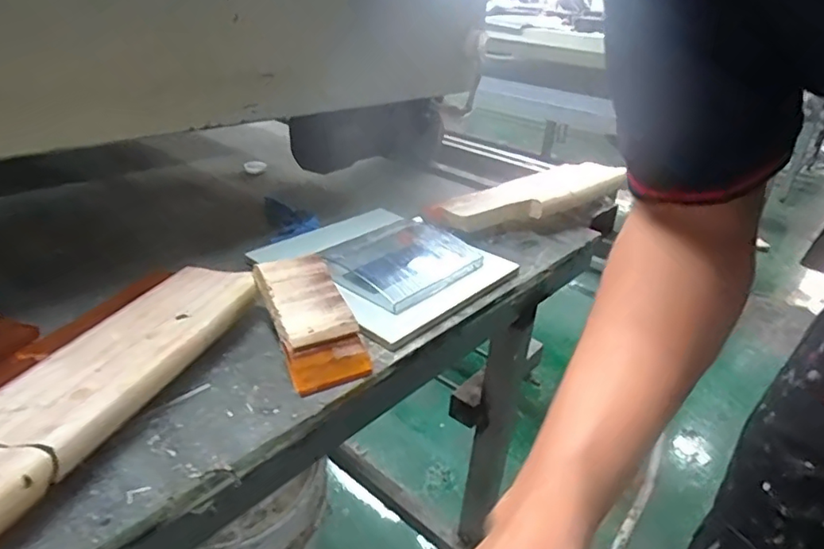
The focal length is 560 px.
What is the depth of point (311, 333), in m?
0.427
